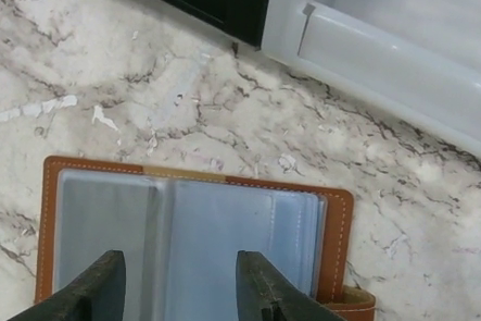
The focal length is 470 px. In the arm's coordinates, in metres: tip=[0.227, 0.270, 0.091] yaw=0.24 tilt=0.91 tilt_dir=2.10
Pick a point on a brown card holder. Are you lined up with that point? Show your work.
Brown card holder: at (332, 293)
Where the gripper would land if it went straight down: (237, 238)
Offset right in the image ≈ 0.042 m
Offset up in the image ≈ -0.024 m
Image right, in the arm's axes = (cos(yaw), sin(yaw)) = (cos(0.24), sin(0.24)) = (0.971, 0.238)
Image up, in the arm's axes = (-sin(yaw), cos(yaw)) = (-0.238, 0.971)
Move = offset right × image right + offset up × image up = 0.042 × (0.971, 0.238) + (-0.024) × (-0.238, 0.971) = (0.046, -0.013) m
New position = tip + move = (0.227, 0.270) + (0.046, -0.013) = (0.273, 0.257) m
Length of the move = √(0.046² + (-0.013)²) = 0.048 m
Lined up (within 0.02 m)? 0.048 ≥ 0.02, so no
